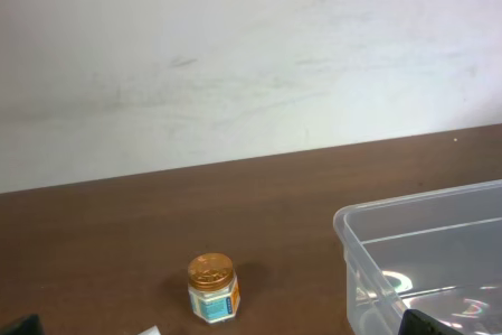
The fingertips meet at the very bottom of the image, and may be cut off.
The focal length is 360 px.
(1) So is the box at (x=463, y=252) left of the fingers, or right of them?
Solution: Right
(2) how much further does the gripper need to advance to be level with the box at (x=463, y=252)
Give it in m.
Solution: Approximately 0.177 m
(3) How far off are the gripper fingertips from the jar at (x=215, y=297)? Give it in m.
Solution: Approximately 0.217 m
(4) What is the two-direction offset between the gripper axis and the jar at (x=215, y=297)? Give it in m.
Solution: 0.007 m left, then 0.135 m down
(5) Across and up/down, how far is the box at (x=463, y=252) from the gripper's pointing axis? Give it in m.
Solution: 0.197 m right, then 0.094 m down
